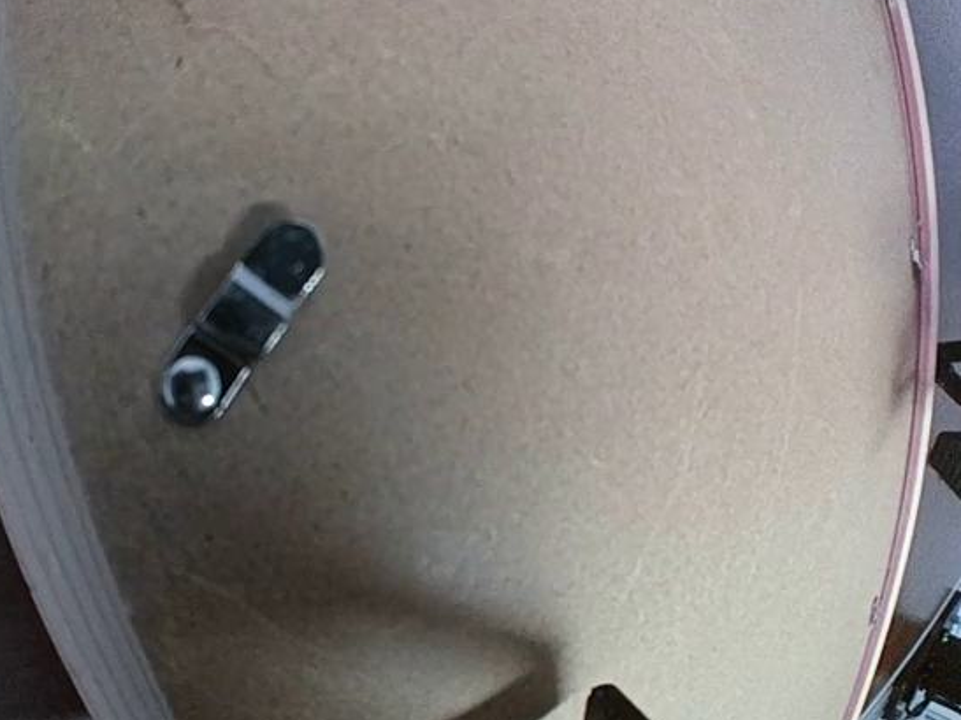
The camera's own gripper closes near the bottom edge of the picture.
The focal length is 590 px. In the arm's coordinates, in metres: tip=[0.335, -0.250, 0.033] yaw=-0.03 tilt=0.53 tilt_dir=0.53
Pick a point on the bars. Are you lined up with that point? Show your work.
Bars: at (238, 324)
Where the gripper would land: (419, 717)
Gap right in the image ≈ -0.027 m
Gap up in the image ≈ 0.066 m
Image right, in the arm's axes = (cos(yaw), sin(yaw)) = (cos(-0.03), sin(-0.03)) = (1.000, -0.030)
Image up, in the arm's axes = (-sin(yaw), cos(yaw)) = (0.030, 1.000)
Move = gap right * image right + gap up * image up = -0.027 * (1.000, -0.030) + 0.066 * (0.030, 1.000) = (-0.025, 0.067) m
Target = tip + move = (0.335, -0.250) + (-0.025, 0.067) = (0.310, -0.183) m
Distance to move = sqrt((-0.025)^2 + 0.067^2) = 0.072 m
Lined up (within 0.02 m)? 0.072 >= 0.02, so no
